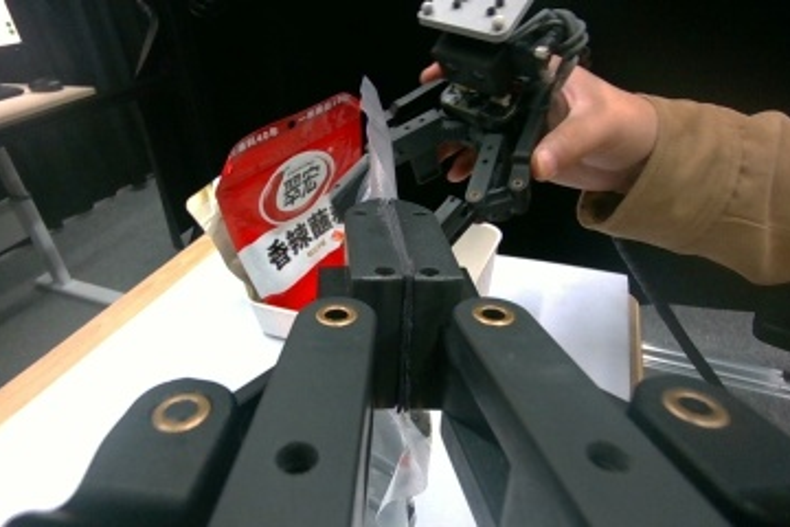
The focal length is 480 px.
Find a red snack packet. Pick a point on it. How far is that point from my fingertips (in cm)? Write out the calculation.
Where the fingertips would meet: at (376, 243), depth ≈ 10.8 cm
Red snack packet: at (292, 159), depth ≈ 41.2 cm
Forward = object depth - fingertip depth = 41.2 - 10.8 = 30.4 cm
Right of the fingertips ≈ -5.9 cm
Down from the fingertips ≈ -8.6 cm
Total distance = √(forward² + right² + down²) = √(30.4² + (-5.9)² + (-8.6)²) = 32.1 cm
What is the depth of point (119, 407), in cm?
43.3
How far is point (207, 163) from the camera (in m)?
1.40
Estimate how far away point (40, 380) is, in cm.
47.2
